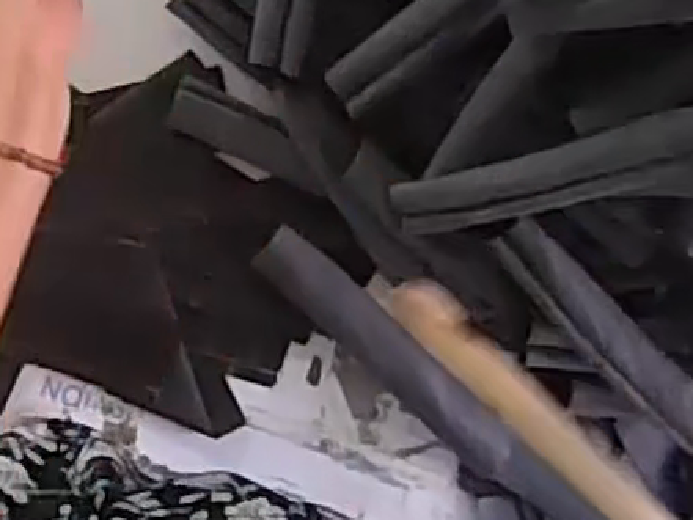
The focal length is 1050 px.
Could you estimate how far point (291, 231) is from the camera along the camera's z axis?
2.137 ft

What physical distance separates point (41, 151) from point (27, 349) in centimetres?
25.3

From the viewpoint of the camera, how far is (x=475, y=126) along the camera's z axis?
604 millimetres

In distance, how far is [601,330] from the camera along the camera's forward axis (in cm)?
63.8

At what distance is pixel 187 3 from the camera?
0.620 meters

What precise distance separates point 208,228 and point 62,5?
9.85 inches

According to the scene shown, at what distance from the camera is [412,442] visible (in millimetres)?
691

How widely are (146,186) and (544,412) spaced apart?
13.82 inches

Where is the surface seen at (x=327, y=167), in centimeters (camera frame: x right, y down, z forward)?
(-1.3, -5.6, 63.7)

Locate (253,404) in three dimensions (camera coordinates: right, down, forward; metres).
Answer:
(-0.060, 0.088, 0.666)

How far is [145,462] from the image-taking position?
0.646 metres

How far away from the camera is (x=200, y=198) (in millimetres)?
638

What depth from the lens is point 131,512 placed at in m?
0.453

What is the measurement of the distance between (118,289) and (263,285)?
0.090 meters

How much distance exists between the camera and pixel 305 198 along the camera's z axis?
658 millimetres

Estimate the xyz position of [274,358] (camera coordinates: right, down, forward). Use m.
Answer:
(-0.048, 0.060, 0.666)

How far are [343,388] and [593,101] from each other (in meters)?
0.236
